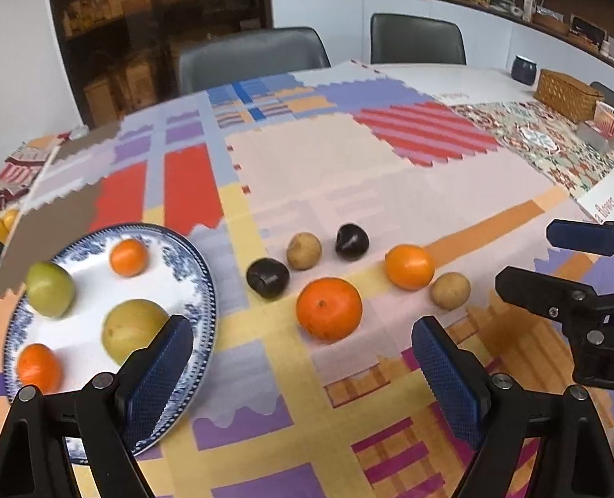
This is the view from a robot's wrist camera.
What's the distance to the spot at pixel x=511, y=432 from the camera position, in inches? 1.9
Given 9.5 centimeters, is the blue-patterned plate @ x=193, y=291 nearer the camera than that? No
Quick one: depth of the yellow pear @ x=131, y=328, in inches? 5.9
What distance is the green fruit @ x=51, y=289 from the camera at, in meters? 0.178
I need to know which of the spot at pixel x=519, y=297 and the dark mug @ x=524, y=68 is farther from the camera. dark mug @ x=524, y=68
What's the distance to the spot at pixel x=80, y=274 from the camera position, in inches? 8.9
